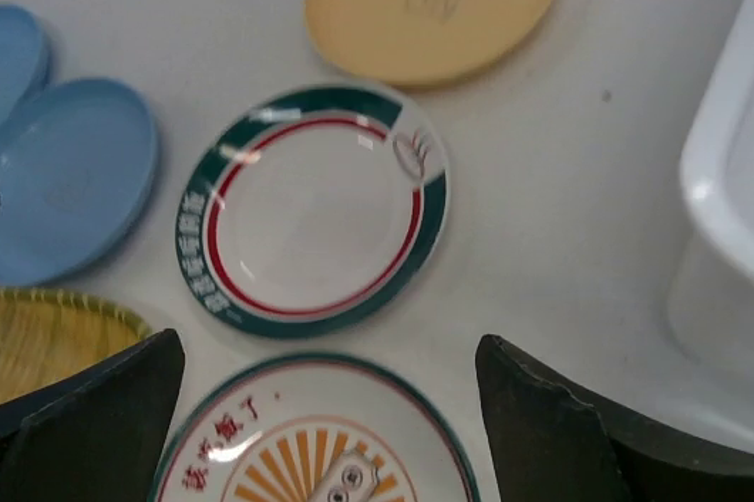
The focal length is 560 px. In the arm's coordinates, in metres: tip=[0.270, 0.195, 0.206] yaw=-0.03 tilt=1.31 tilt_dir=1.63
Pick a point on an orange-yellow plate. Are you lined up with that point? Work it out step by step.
Orange-yellow plate: pixel (406, 10)
Where the gripper would land, going straight down: (436, 439)
Offset right in the image: about -0.006 m
Offset up in the image: about 0.327 m
Image right, in the arm's axes = (cos(yaw), sin(yaw)) = (cos(-0.03), sin(-0.03)) = (1.000, -0.030)
Image up, in the arm's axes = (-sin(yaw), cos(yaw)) = (0.030, 1.000)
Move = offset right * image right + offset up * image up = -0.006 * (1.000, -0.030) + 0.327 * (0.030, 1.000) = (0.004, 0.327) m
Target = tip + move = (0.270, 0.195) + (0.004, 0.327) = (0.274, 0.522) m
Length of the move = sqrt(0.004^2 + 0.327^2) = 0.327 m
Lined up (within 0.02 m)? 0.327 >= 0.02, so no
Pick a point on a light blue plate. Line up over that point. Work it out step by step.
Light blue plate: pixel (71, 162)
Where the gripper would land, going straight down: (436, 439)
Offset right in the image: about -0.310 m
Offset up in the image: about 0.247 m
Image right, in the arm's axes = (cos(yaw), sin(yaw)) = (cos(-0.03), sin(-0.03)) = (1.000, -0.030)
Image up, in the arm's axes = (-sin(yaw), cos(yaw)) = (0.030, 1.000)
Move = offset right * image right + offset up * image up = -0.310 * (1.000, -0.030) + 0.247 * (0.030, 1.000) = (-0.303, 0.256) m
Target = tip + move = (0.270, 0.195) + (-0.303, 0.256) = (-0.033, 0.451) m
Length of the move = sqrt((-0.303)^2 + 0.256^2) = 0.397 m
Lined up already (within 0.02 m)? 0.397 >= 0.02, so no
